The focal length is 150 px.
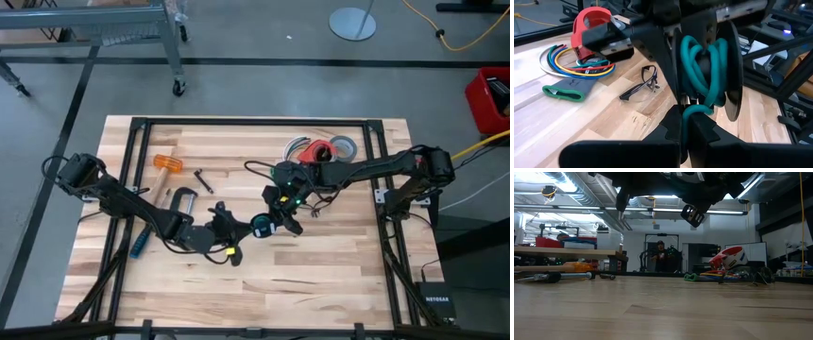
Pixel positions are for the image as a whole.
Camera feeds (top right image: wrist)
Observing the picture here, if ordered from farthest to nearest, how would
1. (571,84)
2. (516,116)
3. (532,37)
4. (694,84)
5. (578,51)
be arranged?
(532,37)
(578,51)
(571,84)
(516,116)
(694,84)

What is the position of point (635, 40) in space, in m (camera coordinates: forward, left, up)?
(0.137, 0.026, 0.041)

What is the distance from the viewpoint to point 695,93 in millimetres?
103

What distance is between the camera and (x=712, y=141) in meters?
0.058

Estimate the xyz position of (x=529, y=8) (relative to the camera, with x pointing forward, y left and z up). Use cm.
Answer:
(250.1, 226.2, 128.5)

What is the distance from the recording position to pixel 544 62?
37.0 cm

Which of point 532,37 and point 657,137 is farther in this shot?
point 532,37

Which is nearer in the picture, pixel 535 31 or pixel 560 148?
pixel 560 148

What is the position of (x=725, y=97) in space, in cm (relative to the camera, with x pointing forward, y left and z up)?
(10.1, -4.0, -0.8)

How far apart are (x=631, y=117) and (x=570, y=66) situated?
219 millimetres

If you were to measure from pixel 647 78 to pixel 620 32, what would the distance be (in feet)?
0.869

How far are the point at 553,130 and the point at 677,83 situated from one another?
25.8cm

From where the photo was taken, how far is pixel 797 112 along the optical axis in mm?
501

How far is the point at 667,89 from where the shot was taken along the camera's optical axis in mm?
405

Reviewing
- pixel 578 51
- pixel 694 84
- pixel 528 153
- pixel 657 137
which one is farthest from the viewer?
pixel 578 51

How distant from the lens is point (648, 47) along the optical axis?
0.138m

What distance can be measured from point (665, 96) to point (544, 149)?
25.1 cm

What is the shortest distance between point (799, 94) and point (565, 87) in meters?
0.694

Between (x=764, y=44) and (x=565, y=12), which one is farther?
(x=565, y=12)

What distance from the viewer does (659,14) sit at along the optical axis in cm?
13.7

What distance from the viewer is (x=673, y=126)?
0.230 ft

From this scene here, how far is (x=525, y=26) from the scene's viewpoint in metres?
2.043

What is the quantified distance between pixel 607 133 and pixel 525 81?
0.218 m
